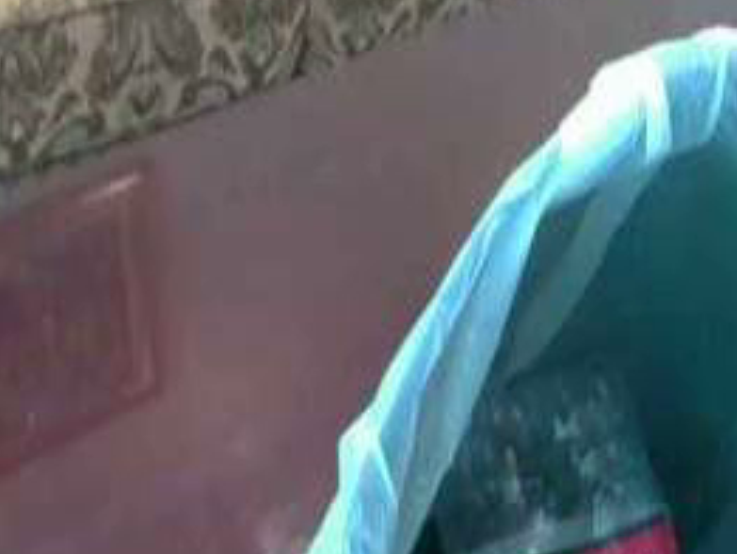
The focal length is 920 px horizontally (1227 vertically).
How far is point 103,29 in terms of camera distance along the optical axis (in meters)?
1.170

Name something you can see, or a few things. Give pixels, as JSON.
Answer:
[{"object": "pale bag", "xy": [532, 224]}]

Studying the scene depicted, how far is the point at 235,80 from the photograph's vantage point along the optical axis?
4.299 feet

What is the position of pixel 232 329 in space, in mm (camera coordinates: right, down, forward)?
(-108, 30, 715)

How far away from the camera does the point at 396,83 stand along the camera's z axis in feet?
3.237

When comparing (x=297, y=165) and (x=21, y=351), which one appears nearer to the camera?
(x=21, y=351)

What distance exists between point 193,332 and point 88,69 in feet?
1.860

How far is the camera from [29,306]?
2.349ft

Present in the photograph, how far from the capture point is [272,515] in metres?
0.599

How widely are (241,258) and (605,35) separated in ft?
1.695

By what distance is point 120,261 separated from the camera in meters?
0.761

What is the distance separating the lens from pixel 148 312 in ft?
2.365

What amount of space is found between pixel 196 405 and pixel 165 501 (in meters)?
0.075

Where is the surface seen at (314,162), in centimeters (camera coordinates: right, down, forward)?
(-5.4, -8.1, 88.0)

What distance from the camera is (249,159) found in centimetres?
87.2

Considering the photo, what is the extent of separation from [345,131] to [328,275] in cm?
18.2
